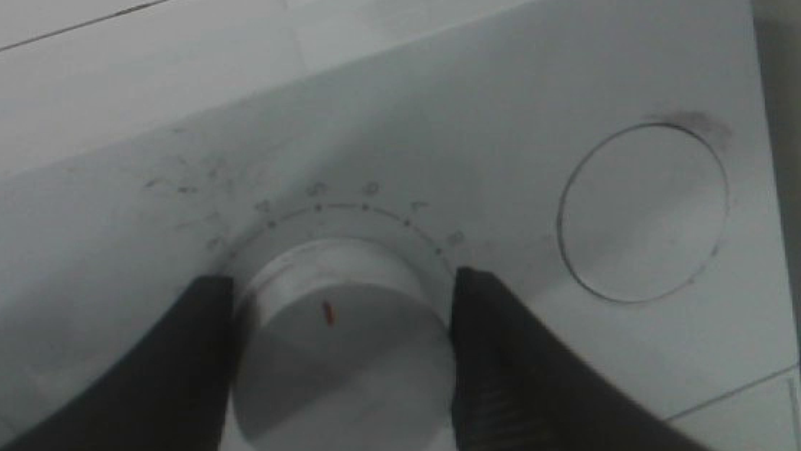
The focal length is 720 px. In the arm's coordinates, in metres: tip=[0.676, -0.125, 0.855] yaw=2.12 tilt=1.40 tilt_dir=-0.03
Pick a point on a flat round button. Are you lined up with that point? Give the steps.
Flat round button: pixel (641, 214)
Where the gripper would land if lowered straight down: (340, 327)
Offset right in the image ≈ -0.002 m
Offset up in the image ≈ -0.009 m (as if seen from straight overhead; perspective puts the point's pixel above the landing spot)
Image right, in the arm's axes = (cos(yaw), sin(yaw)) = (cos(2.12), sin(2.12)) = (-0.522, 0.853)
Image up, in the arm's axes = (-sin(yaw), cos(yaw)) = (-0.853, -0.522)
Move = offset right × image right + offset up × image up = -0.002 × (-0.522, 0.853) + (-0.009) × (-0.853, -0.522) = (0.009, 0.003) m
New position = tip + move = (0.676, -0.125) + (0.009, 0.003) = (0.685, -0.122) m
Distance to move = √(0.009² + 0.003²) = 0.009 m
Lined up (within 0.02 m)? 0.009 < 0.02, so yes
